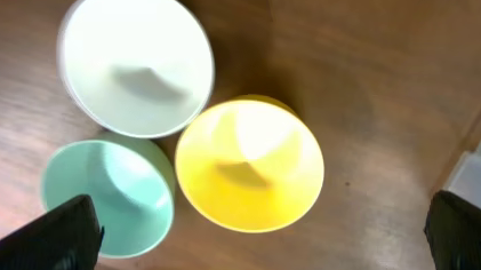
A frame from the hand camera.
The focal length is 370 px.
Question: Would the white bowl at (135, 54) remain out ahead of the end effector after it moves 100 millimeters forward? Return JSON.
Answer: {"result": true}

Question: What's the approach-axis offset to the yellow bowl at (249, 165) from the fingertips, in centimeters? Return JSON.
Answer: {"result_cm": 21}

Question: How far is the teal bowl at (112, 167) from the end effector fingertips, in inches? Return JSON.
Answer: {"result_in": 12}

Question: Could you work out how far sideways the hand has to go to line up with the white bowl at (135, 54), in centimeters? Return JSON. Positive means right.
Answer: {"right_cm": -12}

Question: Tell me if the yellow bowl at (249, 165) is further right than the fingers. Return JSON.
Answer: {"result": false}

